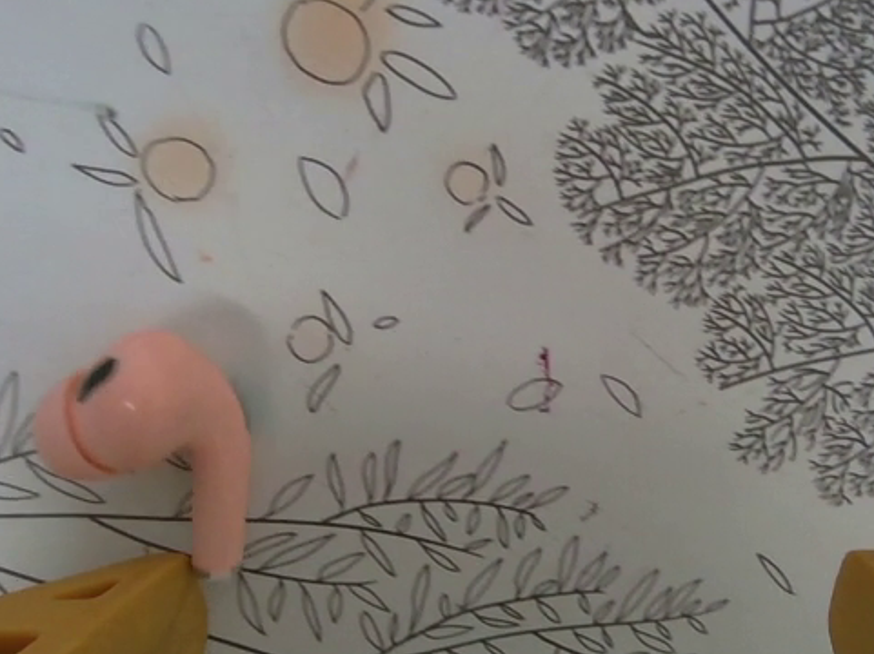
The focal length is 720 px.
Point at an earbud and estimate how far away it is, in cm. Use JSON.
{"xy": [151, 400], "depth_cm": 8.2}
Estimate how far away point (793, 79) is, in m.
0.097
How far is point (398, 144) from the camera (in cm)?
9.1
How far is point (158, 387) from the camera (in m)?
0.084
